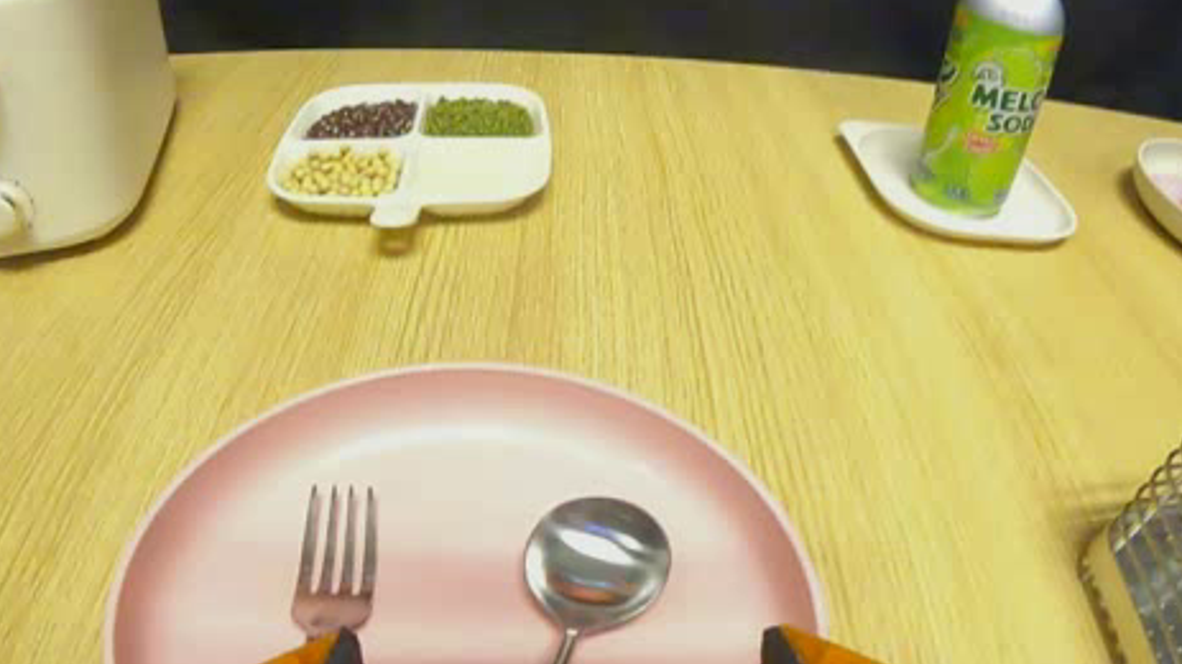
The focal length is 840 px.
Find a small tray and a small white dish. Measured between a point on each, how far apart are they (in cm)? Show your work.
Small tray: at (471, 177), depth ~ 43.2 cm
Small white dish: at (1037, 220), depth ~ 44.2 cm
Offset in the image plane ~ 33.3 cm
Depth offset = 44.2 - 43.2 = 1.0 cm
Distance = sqrt(offset in the image plane**2 + depth offset**2) = sqrt(33.3**2 + 1.0**2) = 33.3 cm
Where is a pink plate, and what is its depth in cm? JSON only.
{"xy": [471, 445], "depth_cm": 28.3}
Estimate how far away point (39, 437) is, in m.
0.279
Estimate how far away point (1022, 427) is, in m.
0.310
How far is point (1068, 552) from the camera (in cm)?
25.2
